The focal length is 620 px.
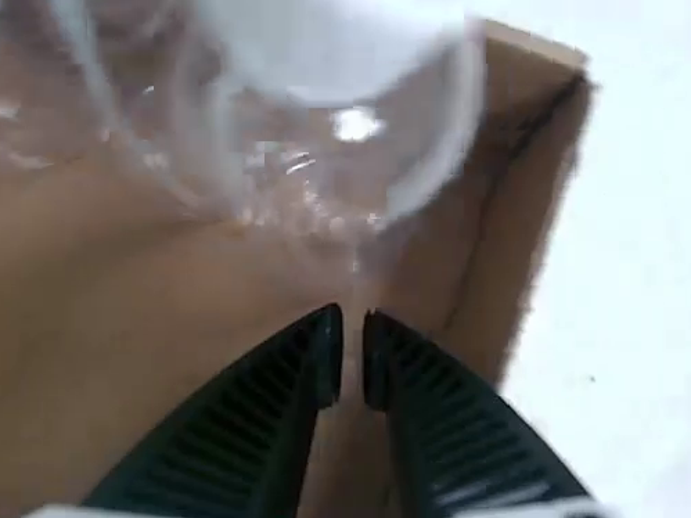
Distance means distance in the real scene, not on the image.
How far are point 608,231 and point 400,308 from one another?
6.2 centimetres

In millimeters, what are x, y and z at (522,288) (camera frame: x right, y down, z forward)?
(35, 6, 120)

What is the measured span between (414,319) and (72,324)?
91 mm

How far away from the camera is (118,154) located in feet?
0.595

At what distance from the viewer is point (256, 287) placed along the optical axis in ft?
0.560

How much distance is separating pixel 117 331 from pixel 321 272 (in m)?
0.056

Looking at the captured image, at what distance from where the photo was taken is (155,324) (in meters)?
0.170

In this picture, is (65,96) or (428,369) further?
(65,96)

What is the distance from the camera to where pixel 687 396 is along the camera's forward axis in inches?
6.23

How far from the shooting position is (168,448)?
9.6 cm

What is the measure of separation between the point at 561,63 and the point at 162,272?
0.373ft

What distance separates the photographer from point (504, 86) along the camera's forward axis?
0.143m

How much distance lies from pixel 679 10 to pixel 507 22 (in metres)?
0.053

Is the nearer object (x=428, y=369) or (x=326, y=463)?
(x=428, y=369)

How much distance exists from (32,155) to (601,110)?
6.41 inches

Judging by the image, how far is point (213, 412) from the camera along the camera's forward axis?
105 millimetres

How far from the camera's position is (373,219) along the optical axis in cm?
17.4

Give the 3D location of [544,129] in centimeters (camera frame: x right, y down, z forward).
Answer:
(4.8, -3.1, 14.7)

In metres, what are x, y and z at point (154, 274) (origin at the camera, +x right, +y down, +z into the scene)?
(-0.051, 0.004, 0.173)

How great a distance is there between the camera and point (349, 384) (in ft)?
0.540

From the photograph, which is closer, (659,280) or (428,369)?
(428,369)
